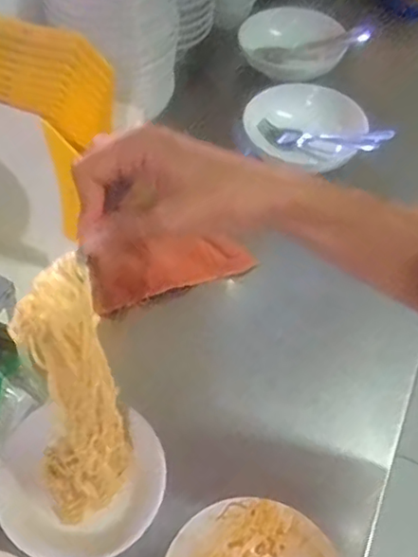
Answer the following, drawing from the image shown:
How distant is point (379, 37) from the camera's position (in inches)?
50.26

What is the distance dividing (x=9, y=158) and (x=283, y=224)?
0.390m

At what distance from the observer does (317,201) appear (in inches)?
15.38

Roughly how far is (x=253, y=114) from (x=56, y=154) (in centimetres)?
35.9

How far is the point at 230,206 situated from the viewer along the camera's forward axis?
1.236 feet

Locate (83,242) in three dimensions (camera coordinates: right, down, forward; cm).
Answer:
(-8.2, -2.3, 39.7)

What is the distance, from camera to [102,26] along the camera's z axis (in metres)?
0.756

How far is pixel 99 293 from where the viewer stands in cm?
72.5

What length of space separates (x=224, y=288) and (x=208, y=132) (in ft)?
1.745

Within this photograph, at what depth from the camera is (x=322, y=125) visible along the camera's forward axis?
92.7 cm

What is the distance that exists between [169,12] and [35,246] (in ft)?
1.164

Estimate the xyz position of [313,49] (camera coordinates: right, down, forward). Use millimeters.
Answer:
(167, -369, 1018)

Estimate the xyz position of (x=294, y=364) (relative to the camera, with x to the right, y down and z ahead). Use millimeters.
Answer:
(97, 98, 706)

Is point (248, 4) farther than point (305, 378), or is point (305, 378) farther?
point (248, 4)

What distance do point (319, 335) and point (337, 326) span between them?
0.077ft

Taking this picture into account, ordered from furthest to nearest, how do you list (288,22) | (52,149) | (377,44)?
(377,44), (288,22), (52,149)

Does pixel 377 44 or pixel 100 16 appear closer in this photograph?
pixel 100 16

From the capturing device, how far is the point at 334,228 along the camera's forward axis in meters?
0.396

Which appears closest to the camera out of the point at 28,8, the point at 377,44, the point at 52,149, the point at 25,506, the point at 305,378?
the point at 25,506

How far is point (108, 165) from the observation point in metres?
0.385

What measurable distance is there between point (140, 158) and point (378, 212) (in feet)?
0.508

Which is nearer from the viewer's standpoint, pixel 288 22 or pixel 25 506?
pixel 25 506

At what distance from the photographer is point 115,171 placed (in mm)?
387
